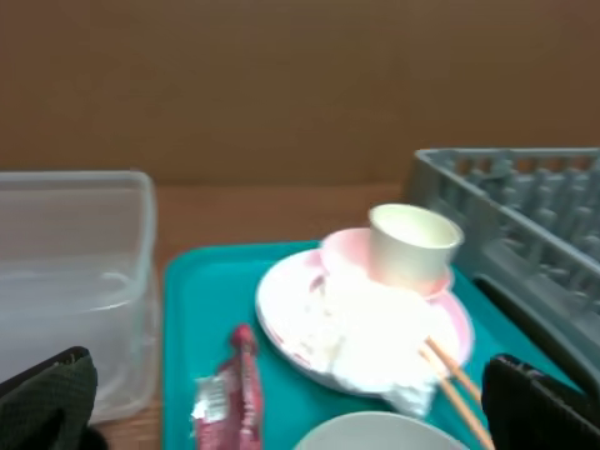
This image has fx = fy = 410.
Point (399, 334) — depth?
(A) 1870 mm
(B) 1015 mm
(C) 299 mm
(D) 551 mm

C

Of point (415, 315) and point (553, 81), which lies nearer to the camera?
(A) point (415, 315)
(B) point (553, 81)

A

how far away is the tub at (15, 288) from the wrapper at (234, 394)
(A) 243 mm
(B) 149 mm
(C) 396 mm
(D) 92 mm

A

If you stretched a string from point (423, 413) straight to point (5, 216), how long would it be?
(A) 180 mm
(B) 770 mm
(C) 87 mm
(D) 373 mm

D

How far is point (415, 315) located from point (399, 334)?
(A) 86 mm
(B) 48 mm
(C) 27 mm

C

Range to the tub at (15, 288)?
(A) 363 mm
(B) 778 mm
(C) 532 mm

A

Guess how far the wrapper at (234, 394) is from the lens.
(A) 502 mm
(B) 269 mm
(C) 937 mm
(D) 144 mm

B

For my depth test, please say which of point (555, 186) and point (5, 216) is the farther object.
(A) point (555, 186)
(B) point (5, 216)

A

